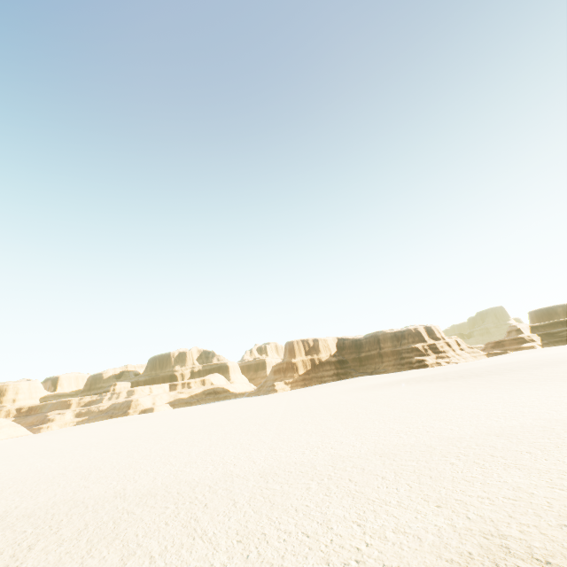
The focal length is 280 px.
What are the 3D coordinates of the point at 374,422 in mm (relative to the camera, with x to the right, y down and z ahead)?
(4650, 7099, 14516)

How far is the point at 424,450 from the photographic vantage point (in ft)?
28.2

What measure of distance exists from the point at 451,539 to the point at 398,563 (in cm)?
97

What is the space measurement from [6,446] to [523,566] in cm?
6898

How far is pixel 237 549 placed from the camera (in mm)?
4895

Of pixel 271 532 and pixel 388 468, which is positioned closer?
pixel 271 532

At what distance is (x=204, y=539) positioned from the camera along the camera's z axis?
542cm

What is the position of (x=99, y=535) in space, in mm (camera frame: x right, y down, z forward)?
(-4141, 5678, 6387)

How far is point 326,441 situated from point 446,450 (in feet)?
16.5

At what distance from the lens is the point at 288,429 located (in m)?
16.7

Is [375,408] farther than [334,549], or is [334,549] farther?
[375,408]

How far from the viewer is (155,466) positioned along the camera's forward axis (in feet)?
41.3

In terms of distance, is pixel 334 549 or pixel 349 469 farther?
pixel 349 469

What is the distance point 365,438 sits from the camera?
11.4 m

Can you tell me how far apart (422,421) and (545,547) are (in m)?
9.88

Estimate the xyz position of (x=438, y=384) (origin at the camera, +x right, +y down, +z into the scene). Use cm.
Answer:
(1633, 1062, 2995)

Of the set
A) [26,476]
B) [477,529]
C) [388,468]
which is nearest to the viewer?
[477,529]

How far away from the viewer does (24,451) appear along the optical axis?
31.2 metres

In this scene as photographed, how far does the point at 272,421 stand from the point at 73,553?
673 inches

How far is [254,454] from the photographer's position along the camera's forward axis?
11828mm

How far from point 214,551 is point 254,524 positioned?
996 millimetres

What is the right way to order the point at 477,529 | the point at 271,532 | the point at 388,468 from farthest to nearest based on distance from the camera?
the point at 388,468
the point at 271,532
the point at 477,529

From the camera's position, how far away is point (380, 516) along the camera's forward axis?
17.1 ft
